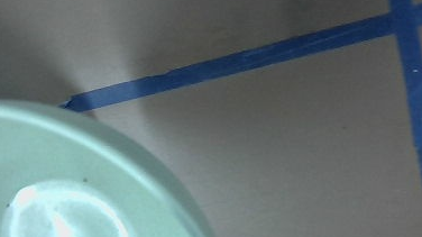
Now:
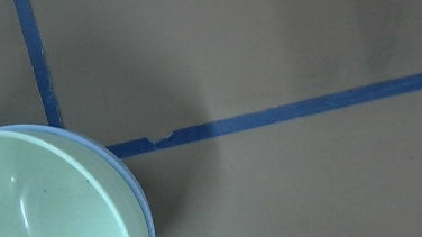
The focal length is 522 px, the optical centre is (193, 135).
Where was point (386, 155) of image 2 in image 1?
[313, 124]
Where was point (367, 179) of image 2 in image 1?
[291, 152]
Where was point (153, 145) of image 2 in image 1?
hidden
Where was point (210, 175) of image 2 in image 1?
hidden
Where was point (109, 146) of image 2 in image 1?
hidden
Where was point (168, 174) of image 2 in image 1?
hidden
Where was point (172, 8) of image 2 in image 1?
out of view
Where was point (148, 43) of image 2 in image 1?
out of view
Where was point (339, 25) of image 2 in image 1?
out of view
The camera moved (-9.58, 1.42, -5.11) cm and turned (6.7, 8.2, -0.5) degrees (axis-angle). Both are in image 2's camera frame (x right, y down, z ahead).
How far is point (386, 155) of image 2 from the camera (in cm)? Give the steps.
In image 1: (313, 124)
Lens distortion: small
Corrected for the turn = (313, 124) rotated by (-6.7, -8.2, 0.5) degrees = (236, 186)
Shift in x = 236 − 386 = -150 px
Pixels from centre = 236 − 193 = 43 px
Depth = (focal length × move right − pixels from centre × move ahead) / shift = (522 × (-9.58) − 43 × (-5.11)) / (-150) = (-5000.76 − (-219.73)) / (-150) = -4781.03 / (-150) = 31.9 cm
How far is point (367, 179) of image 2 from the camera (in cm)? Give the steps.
In image 1: (291, 152)
Lens distortion: small
Corrected for the turn = (291, 152) rotated by (-6.7, -8.2, 0.5) degrees = (215, 213)
Shift in x = 215 − 367 = -152 px
Pixels from centre = 215 − 193 = 22 px
Depth = (focal length × move right − pixels from centre × move ahead) / shift = (522 × (-9.58) − 22 × (-5.11)) / (-152) = (-5000.76 − (-112.42)) / (-152) = -4888.34 / (-152) = 32.2 cm
